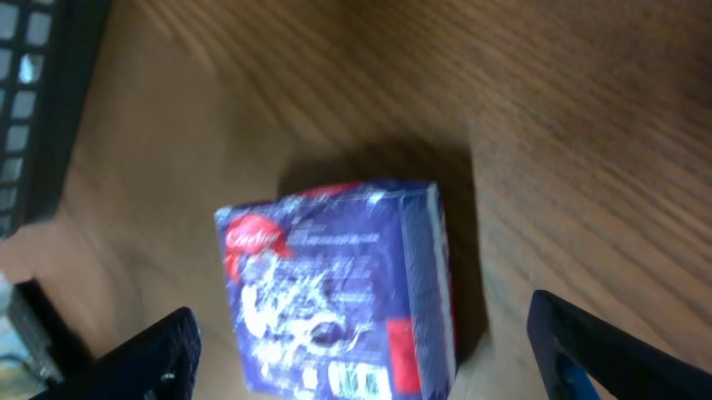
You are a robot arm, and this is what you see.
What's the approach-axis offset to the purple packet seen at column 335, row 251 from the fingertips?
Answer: Around 0.08 metres forward.
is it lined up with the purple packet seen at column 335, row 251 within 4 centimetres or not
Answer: Yep
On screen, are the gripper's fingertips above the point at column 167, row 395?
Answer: Yep.
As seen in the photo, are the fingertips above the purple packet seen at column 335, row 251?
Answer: Nope.
